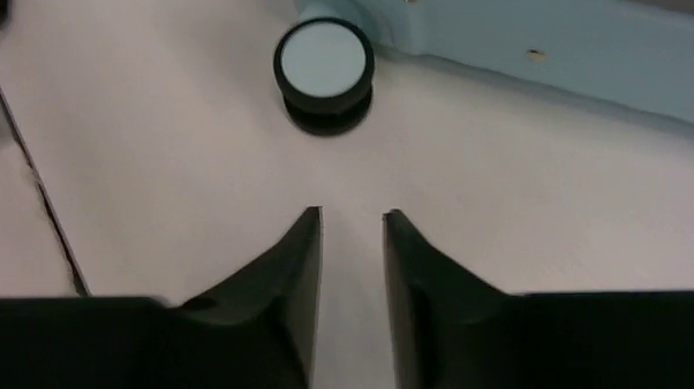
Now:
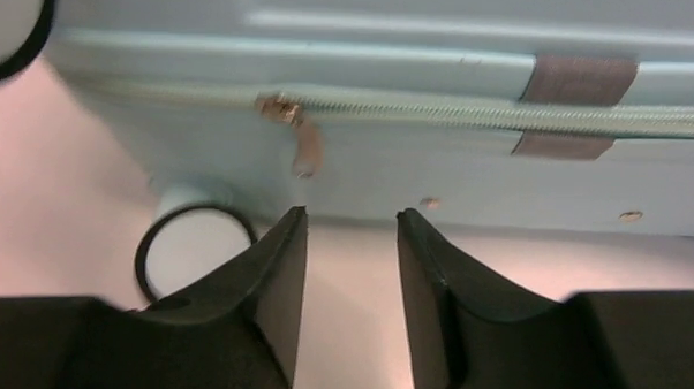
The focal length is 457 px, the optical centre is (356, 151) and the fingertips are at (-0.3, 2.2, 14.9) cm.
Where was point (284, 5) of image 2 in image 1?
out of view
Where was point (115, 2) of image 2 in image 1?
out of view
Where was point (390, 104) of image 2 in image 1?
out of view
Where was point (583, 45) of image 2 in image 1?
out of view
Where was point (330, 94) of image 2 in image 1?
out of view
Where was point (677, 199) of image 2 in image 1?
out of view
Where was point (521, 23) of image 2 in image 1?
out of view
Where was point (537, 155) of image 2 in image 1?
[647, 5]
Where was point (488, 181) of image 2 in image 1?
[593, 36]
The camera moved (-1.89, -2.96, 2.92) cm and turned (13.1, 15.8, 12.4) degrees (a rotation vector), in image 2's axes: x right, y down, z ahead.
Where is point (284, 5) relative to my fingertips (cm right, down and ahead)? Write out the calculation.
Same point in image 1: out of view, so can't triangulate
Depth by eye ≈ 13.1 cm
Right of the camera = (x − centre x) × depth ÷ focal length = (284 − 356) × 13.1 ÷ 457 = -2.1 cm
Down from the camera = (y − centre y) × depth ÷ focal length = (5 − 151) × 13.1 ÷ 457 = -4.2 cm
Offset = (right, down, depth) − fingertips = (-2.1, -4.2, 13.1) − (-0.3, 2.2, 14.9) = (-1.8, -6.4, -1.8) cm
Between the fingers? no
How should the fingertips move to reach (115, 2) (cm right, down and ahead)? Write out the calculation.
Same point in image 1: out of view, so can't triangulate
Depth by eye ≈ 13.2 cm
Right of the camera = (x − centre x) × depth ÷ focal length = (115 − 356) × 13.2 ÷ 457 = -7.0 cm
Down from the camera = (y − centre y) × depth ÷ focal length = (2 − 151) × 13.2 ÷ 457 = -4.3 cm
Offset = (right, down, depth) − fingertips = (-7.0, -4.3, 13.2) − (-0.3, 2.2, 14.9) = (-6.7, -6.5, -1.7) cm
Between the fingers? no
